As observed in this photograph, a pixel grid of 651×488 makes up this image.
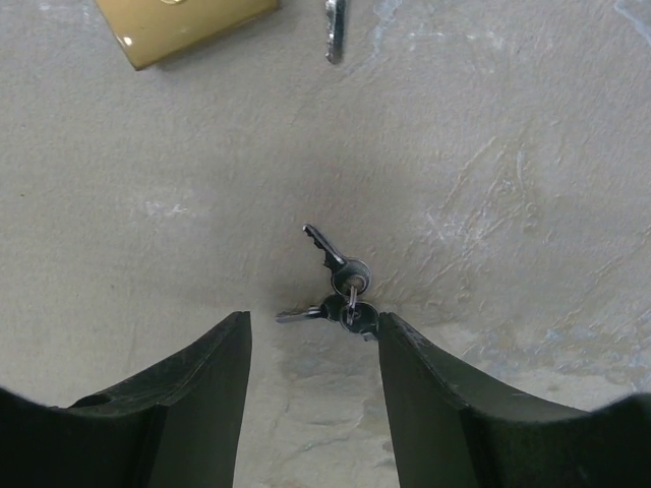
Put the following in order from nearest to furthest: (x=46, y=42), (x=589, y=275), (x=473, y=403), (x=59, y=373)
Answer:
1. (x=473, y=403)
2. (x=46, y=42)
3. (x=589, y=275)
4. (x=59, y=373)

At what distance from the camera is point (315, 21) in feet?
0.426

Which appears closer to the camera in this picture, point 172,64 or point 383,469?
point 172,64

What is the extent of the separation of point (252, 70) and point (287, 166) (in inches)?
1.23

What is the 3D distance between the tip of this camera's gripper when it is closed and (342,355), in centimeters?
3.5

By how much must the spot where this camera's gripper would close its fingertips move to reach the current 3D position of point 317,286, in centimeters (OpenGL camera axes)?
(0.1, 1.2, -1.6)

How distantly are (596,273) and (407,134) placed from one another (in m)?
0.088

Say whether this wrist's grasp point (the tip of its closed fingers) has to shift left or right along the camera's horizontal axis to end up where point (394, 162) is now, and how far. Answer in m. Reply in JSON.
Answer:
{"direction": "right", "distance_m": 0.026}

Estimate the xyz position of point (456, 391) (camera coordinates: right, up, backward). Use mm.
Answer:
(24, -27, -81)

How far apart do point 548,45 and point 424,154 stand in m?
0.047

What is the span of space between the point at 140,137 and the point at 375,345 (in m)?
0.114

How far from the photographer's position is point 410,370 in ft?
0.322

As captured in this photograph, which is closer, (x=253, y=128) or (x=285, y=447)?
(x=253, y=128)

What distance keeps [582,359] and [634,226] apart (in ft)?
0.187

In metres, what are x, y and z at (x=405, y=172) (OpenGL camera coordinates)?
(0.026, 0.024, -0.147)

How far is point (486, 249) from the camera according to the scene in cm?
15.8

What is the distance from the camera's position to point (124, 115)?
0.462 feet

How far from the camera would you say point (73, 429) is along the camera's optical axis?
0.140 feet

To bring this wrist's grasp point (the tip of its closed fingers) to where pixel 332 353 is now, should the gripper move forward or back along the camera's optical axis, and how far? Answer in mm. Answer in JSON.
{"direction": "forward", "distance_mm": 28}

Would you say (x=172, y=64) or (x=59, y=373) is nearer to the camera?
(x=172, y=64)

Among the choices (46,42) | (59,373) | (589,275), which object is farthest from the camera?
(59,373)

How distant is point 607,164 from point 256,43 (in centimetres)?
11.9

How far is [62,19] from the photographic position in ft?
0.428

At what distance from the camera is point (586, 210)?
0.497 feet

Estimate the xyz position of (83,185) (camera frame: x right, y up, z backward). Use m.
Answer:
(-0.083, 0.020, -0.150)

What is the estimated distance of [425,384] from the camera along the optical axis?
86mm

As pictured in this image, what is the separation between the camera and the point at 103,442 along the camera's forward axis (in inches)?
1.82
